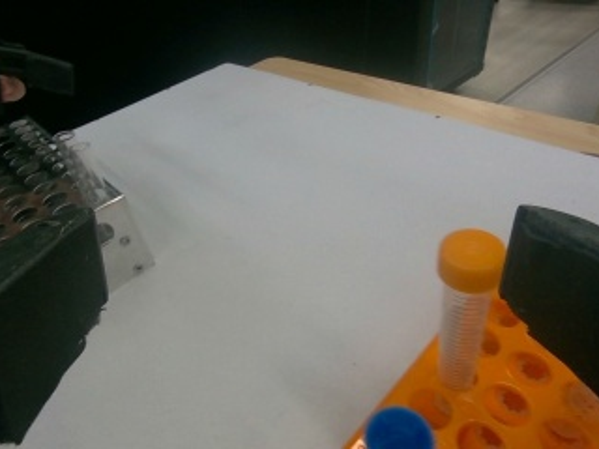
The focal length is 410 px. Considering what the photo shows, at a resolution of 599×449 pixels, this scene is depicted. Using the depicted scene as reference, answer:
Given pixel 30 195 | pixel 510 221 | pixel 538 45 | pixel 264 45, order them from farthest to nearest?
pixel 538 45 > pixel 264 45 > pixel 510 221 > pixel 30 195

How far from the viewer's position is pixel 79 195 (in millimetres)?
293

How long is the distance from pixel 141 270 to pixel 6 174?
14.2 cm

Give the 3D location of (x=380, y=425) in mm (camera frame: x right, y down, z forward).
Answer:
(20, 50, 103)

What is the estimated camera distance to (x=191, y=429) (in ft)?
0.754

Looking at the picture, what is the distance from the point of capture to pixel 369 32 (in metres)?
1.454

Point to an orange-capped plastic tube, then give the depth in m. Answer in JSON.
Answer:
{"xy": [468, 309], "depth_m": 0.147}

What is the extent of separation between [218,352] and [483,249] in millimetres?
190

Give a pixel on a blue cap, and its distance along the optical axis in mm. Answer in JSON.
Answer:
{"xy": [399, 429], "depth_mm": 101}

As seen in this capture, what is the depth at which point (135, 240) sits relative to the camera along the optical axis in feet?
1.021

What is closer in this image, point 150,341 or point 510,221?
point 150,341

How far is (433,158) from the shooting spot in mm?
415

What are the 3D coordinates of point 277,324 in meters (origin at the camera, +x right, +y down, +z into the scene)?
(-0.015, 0.069, 0.280)

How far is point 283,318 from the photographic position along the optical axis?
0.283 m

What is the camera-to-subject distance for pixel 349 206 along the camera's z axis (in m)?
0.371

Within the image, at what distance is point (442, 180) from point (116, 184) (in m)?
0.337

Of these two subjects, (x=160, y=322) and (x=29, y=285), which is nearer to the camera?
(x=29, y=285)

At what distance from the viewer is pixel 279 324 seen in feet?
0.919

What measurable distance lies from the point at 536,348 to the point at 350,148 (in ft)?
0.945
